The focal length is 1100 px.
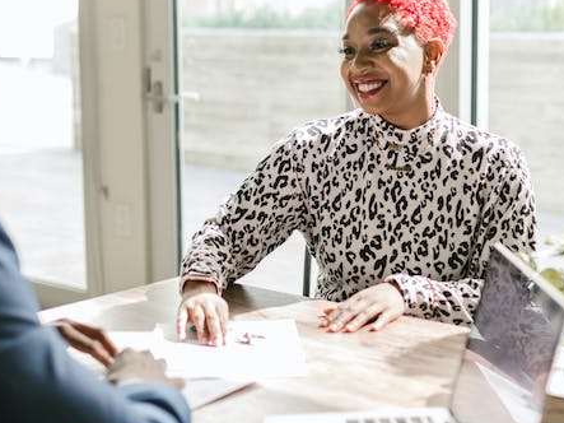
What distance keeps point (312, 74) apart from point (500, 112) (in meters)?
0.65

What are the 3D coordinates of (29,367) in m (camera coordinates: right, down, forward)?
(-0.22, 0.14, 0.99)

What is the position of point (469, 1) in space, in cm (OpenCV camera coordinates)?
(51, -57, 298)

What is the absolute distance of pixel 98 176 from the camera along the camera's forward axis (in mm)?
4074

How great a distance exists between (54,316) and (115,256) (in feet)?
7.60

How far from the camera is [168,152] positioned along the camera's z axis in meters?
3.82

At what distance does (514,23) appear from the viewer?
2.99 m

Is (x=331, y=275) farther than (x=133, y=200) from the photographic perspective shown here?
No

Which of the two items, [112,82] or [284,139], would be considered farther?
[112,82]

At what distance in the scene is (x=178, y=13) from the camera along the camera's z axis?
12.3ft

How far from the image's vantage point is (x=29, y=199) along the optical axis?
4618 millimetres

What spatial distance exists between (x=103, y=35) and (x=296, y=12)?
85 cm

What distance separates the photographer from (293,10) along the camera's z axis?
342 centimetres

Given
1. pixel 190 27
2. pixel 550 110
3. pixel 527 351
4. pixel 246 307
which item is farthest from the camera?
pixel 190 27

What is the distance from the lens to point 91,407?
40.0 inches

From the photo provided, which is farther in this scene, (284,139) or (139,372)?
(284,139)

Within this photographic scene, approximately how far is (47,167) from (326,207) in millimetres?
2554

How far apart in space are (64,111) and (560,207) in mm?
2089

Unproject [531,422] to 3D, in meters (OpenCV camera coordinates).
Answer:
(0.25, 0.21, 1.09)

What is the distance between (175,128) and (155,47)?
0.28 metres

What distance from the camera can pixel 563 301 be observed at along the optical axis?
3.52ft

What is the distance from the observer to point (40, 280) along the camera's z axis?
4.47 metres

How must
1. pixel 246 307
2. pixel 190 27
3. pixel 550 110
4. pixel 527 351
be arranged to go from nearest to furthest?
pixel 527 351
pixel 246 307
pixel 550 110
pixel 190 27
